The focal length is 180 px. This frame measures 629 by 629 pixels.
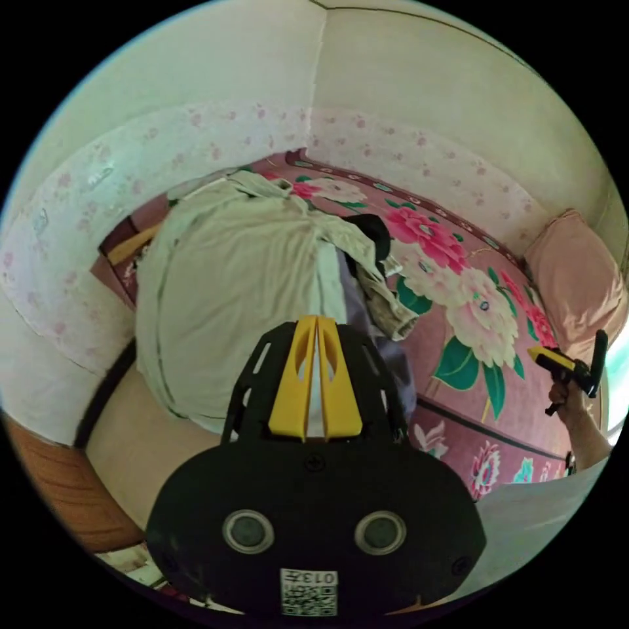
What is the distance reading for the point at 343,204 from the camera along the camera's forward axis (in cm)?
82.5
